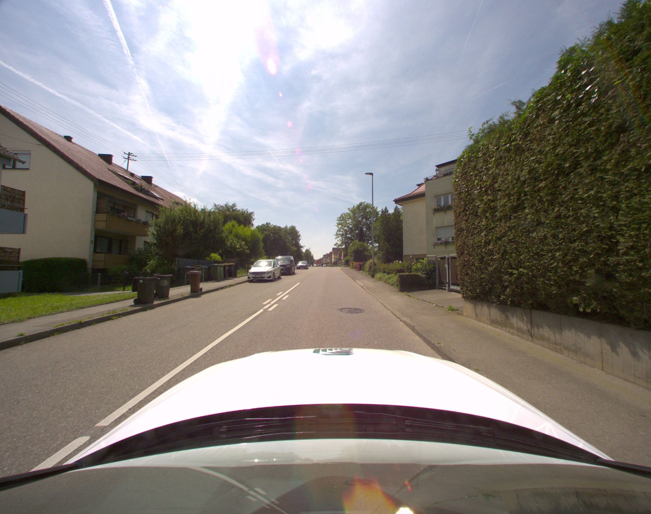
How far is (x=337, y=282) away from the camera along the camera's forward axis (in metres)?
15.5

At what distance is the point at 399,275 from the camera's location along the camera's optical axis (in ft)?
37.7

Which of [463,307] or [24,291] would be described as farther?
[24,291]

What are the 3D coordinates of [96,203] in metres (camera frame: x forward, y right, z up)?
(16.75, -15.42, 3.54)

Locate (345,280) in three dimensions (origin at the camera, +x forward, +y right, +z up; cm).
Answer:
(1759, 145, -167)

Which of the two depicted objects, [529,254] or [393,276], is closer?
[529,254]

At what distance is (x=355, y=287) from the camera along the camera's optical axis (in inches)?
513

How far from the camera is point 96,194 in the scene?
661 inches

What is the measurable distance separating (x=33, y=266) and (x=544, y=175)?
2284 centimetres

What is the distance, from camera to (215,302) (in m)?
8.76

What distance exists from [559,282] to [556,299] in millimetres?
269

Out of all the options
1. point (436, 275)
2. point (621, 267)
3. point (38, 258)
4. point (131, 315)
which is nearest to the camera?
point (621, 267)

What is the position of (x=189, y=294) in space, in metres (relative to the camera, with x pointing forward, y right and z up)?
(10.37, -5.71, -1.54)

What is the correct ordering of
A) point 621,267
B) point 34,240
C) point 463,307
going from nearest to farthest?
point 621,267 → point 463,307 → point 34,240

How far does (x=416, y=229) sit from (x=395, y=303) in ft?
66.6

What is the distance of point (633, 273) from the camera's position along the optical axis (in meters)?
2.34

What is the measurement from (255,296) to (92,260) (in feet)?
46.8

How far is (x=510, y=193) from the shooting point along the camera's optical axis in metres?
3.80

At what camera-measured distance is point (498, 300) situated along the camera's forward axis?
4.52 metres

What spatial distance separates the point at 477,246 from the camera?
15.8 feet

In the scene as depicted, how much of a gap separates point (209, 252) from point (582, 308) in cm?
2091

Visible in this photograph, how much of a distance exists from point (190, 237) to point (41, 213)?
9202mm

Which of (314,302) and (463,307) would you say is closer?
(463,307)
